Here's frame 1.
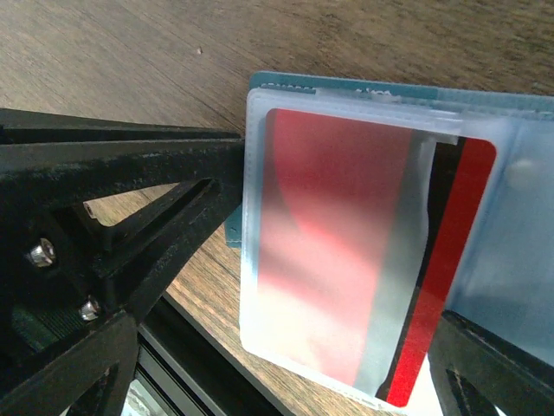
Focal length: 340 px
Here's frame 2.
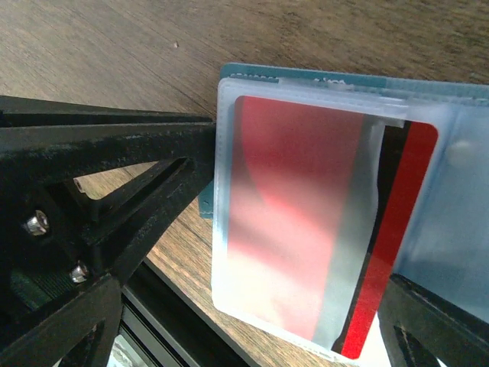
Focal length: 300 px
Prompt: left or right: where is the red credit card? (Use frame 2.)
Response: right

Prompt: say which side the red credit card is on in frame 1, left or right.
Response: right

